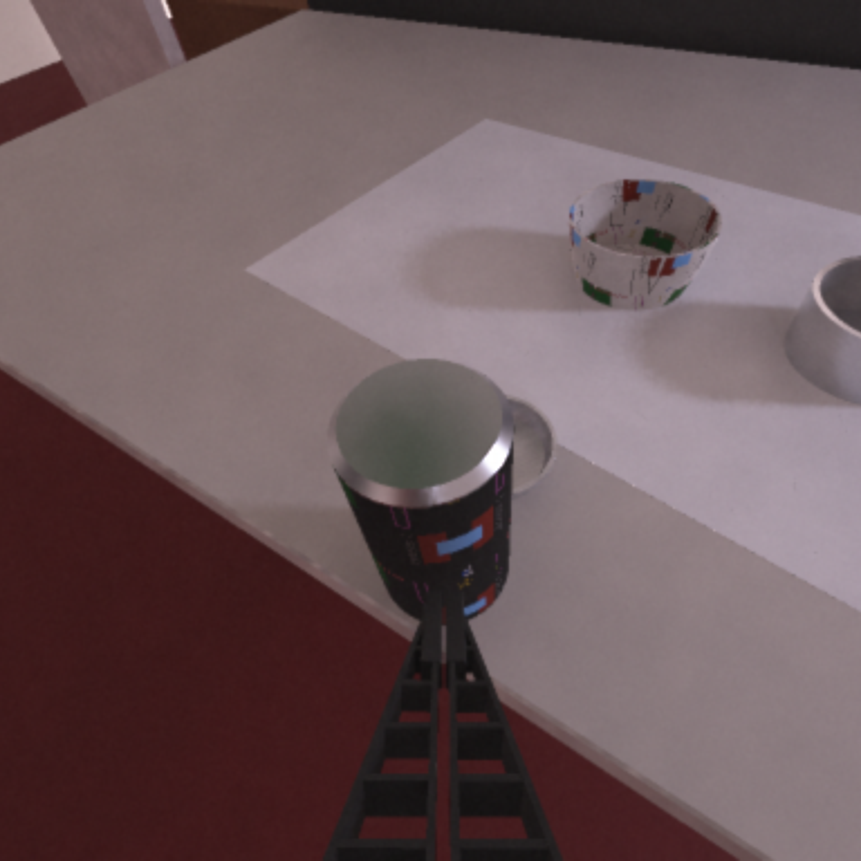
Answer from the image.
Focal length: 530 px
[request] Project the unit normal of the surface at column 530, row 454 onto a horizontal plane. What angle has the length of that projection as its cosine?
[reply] around 89°
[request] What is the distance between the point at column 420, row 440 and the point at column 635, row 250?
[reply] around 33.7 cm
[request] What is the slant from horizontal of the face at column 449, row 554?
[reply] around 90°
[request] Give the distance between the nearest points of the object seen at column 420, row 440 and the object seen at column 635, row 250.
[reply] around 19.1 cm
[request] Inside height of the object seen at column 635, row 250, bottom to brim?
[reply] around 4.8 cm
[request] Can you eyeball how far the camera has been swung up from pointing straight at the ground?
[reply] around 39°
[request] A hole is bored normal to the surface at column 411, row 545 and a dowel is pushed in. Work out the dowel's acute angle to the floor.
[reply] around 0°
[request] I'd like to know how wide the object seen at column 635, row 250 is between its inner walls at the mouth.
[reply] around 9.9 cm
